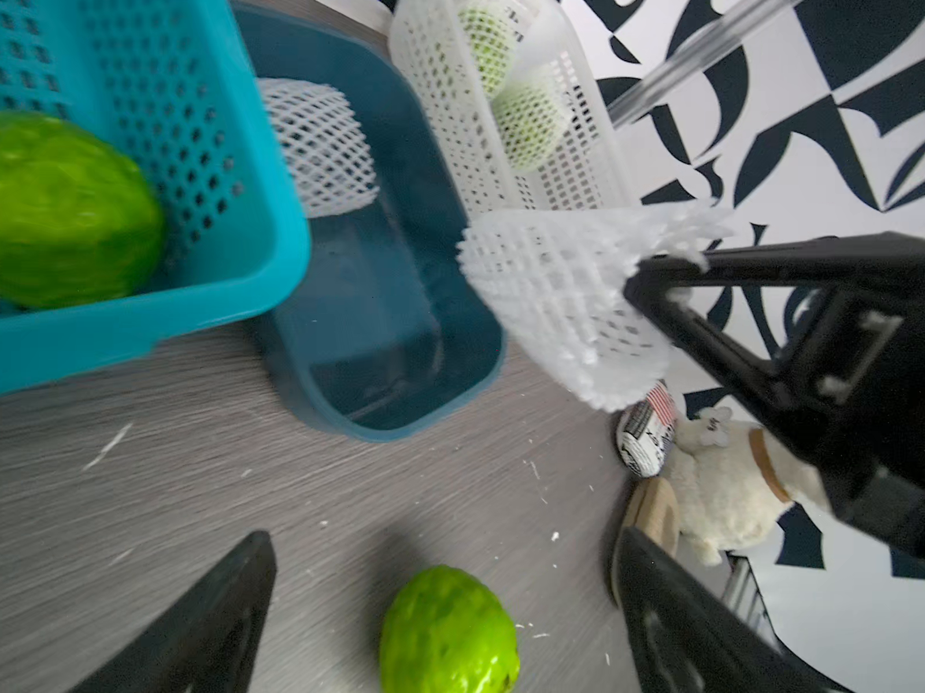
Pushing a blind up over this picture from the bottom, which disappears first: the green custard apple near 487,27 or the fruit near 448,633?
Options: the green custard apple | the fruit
the fruit
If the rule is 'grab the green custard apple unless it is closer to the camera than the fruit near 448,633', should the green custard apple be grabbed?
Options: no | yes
yes
